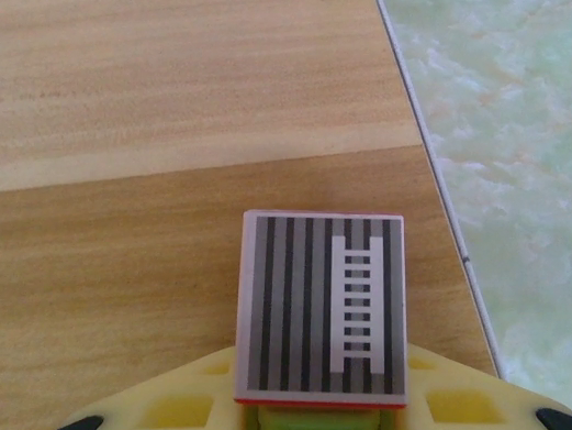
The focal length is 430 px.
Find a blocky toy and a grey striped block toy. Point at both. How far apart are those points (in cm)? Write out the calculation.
Blocky toy: at (323, 382), depth ~ 6.3 cm
Grey striped block toy: at (323, 340), depth ~ 6.5 cm
Gap across the image ~ 0.6 cm
Depth gap = 6.5 - 6.3 = 0.2 cm
Distance = sqrt(gap across the image**2 + depth gap**2) = sqrt(0.6**2 + 0.2**2) = 0.6 cm
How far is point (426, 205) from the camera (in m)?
0.122
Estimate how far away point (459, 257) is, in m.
0.115
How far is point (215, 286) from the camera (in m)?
0.110
